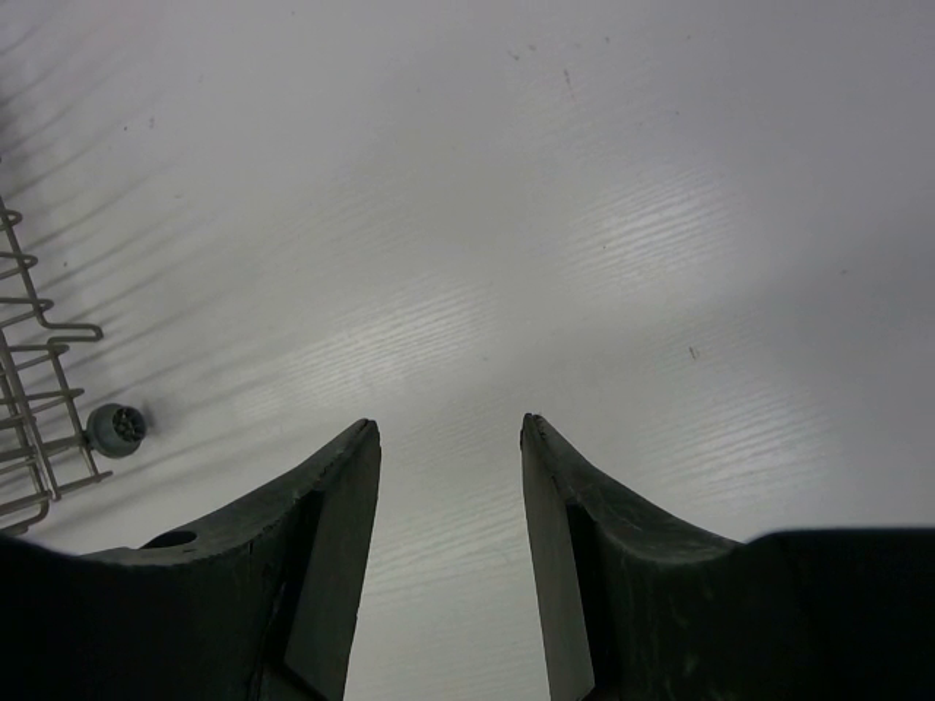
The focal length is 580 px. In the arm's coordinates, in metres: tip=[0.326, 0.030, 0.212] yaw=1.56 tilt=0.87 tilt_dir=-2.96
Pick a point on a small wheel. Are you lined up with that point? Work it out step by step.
Small wheel: pixel (114, 431)
Spot straight below the gripper: (536, 378)
Gap right in the picture ≈ -0.258 m
Gap up in the picture ≈ -0.032 m
Picture right, in the arm's axes = (cos(yaw), sin(yaw)) = (cos(1.56), sin(1.56)) = (0.011, 1.000)
Picture up, in the arm's axes = (-sin(yaw), cos(yaw)) = (-1.000, 0.011)
Move = gap right × picture right + gap up × picture up = -0.258 × (0.011, 1.000) + (-0.032) × (-1.000, 0.011) = (0.029, -0.258) m
Target = tip + move = (0.326, 0.030) + (0.029, -0.258) = (0.355, -0.228) m
Distance to move = √(0.029² + (-0.258)²) = 0.260 m
Lined up (within 0.02 m)? 0.260 ≥ 0.02, so no
